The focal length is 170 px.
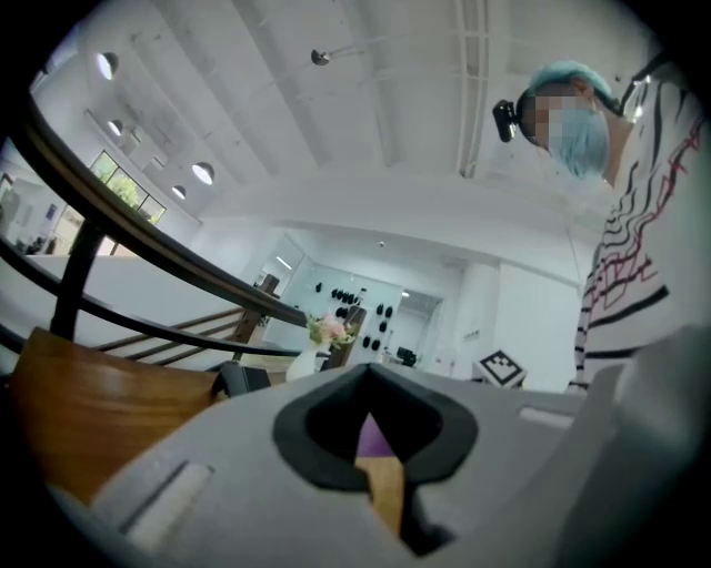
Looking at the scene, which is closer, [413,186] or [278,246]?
[413,186]

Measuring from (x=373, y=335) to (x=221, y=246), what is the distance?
4090 mm

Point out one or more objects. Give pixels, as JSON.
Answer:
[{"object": "telephone", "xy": [239, 381]}]

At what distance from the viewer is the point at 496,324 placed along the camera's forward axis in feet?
5.30

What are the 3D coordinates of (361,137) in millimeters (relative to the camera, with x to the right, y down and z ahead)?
(-25, -2772, 2554)

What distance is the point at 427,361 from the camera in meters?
3.55

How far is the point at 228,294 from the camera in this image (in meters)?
0.52

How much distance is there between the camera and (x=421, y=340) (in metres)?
4.20

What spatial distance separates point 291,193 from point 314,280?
2.16 m

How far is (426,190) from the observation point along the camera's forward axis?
2446 mm

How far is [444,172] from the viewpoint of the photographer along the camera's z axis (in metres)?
2.58

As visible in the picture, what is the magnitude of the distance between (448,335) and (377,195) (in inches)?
125.98

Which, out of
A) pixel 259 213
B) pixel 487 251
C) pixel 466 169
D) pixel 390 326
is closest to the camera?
pixel 487 251

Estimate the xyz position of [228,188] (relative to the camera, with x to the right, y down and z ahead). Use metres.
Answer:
(-3.921, -2.802, 3.708)

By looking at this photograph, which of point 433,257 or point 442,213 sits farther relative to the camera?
point 433,257

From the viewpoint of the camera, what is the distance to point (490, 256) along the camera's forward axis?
74.22 inches

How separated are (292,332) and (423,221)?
3.38 meters

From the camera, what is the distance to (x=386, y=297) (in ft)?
12.94
